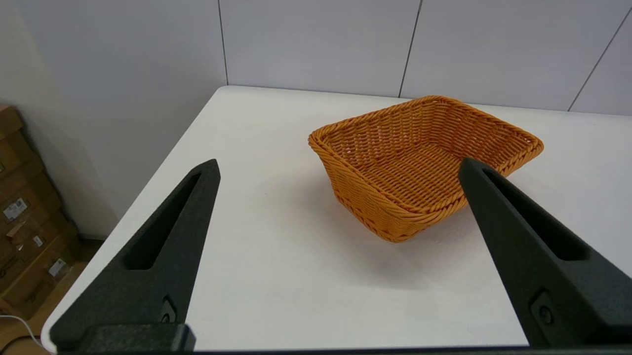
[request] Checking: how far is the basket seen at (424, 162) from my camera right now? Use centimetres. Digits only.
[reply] 52.8
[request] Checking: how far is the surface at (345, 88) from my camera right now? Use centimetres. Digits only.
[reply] 70.9
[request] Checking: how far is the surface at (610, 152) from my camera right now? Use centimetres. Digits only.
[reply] 62.3
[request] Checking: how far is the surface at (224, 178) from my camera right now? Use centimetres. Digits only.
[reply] 45.3
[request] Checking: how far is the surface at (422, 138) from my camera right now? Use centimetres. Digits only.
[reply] 57.1
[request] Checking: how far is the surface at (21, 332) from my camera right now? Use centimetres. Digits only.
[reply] 96.2
